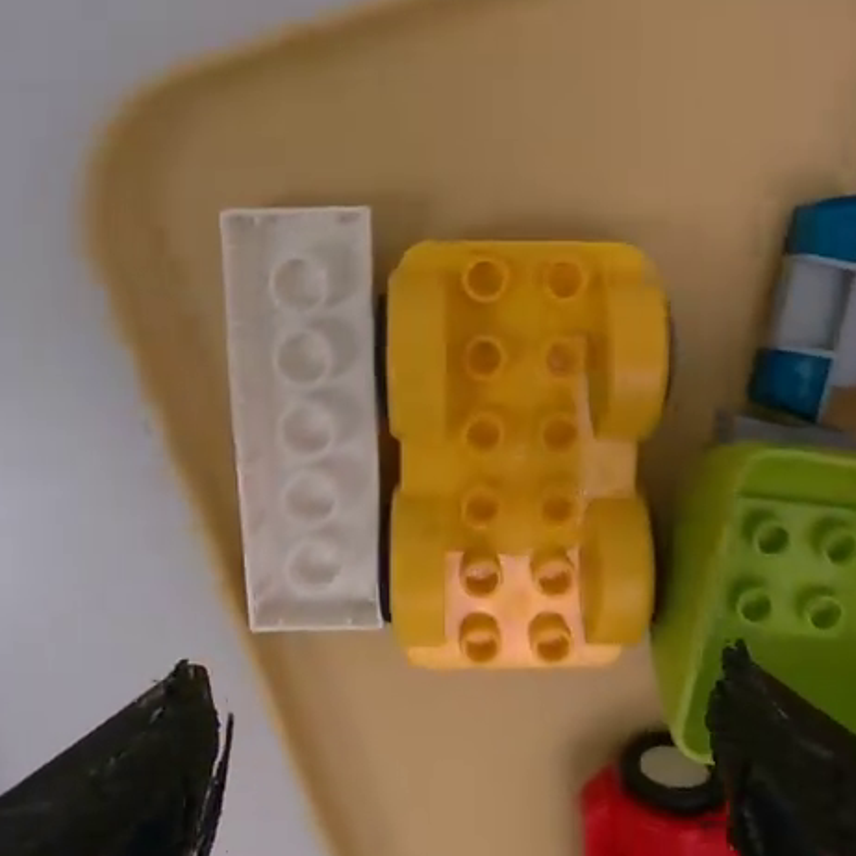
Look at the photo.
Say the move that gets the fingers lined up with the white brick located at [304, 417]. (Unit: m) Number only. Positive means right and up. [-0.033, 0.006]
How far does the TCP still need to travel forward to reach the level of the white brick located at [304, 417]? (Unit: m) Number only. 0.079
